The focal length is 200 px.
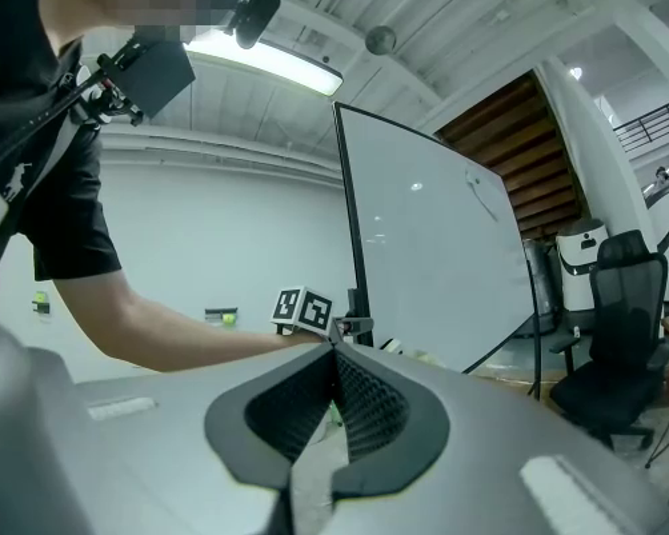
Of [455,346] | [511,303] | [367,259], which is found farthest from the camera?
[511,303]

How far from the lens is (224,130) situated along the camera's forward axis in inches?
66.98

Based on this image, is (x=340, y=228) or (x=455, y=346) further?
(x=340, y=228)

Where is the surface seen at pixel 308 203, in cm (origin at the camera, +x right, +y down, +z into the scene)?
(-32.6, -79.7, 241.5)

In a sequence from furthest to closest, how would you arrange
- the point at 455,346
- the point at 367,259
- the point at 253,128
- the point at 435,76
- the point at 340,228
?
the point at 340,228, the point at 253,128, the point at 435,76, the point at 455,346, the point at 367,259

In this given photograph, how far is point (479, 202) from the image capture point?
76.8 cm

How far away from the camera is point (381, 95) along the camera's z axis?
1517 millimetres

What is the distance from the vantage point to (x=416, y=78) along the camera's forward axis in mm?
1155

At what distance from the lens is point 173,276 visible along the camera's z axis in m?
1.56

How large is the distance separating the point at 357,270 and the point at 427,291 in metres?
0.22

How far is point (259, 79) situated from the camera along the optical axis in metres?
1.21

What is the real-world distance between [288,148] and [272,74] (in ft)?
2.94

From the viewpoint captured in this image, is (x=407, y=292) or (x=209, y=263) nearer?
(x=407, y=292)

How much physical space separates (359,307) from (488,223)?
2.551 feet

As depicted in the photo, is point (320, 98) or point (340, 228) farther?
point (340, 228)

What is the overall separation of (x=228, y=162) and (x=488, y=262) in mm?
2473

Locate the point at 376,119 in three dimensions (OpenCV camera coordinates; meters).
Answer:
(0.149, -0.513, 0.586)

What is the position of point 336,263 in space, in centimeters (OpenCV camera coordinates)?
(2.5, -4.8, 245.4)

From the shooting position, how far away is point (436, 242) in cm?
58.1

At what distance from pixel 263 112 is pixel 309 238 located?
145.1 centimetres

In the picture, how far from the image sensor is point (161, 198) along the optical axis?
1.57 metres

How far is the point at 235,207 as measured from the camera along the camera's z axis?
6.414ft

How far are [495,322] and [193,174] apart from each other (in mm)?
2691
